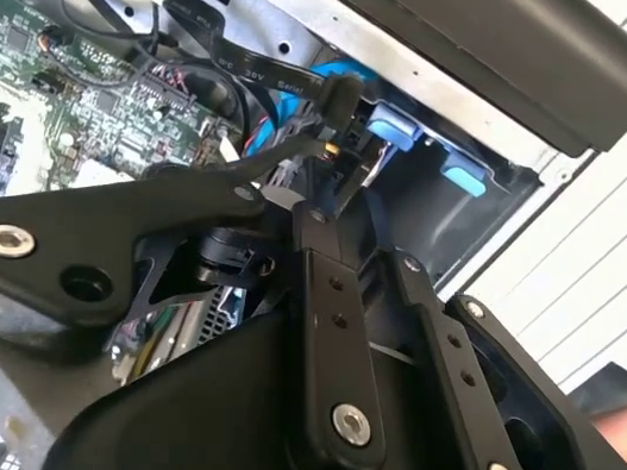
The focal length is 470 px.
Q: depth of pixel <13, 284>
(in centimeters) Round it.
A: About 6 centimeters
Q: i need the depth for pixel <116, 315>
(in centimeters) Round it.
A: About 7 centimeters
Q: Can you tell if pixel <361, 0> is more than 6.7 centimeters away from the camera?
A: Yep
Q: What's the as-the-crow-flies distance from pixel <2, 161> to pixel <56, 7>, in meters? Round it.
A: About 0.11 meters
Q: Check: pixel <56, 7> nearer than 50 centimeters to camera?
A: Yep
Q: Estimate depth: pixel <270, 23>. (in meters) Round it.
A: About 0.20 meters
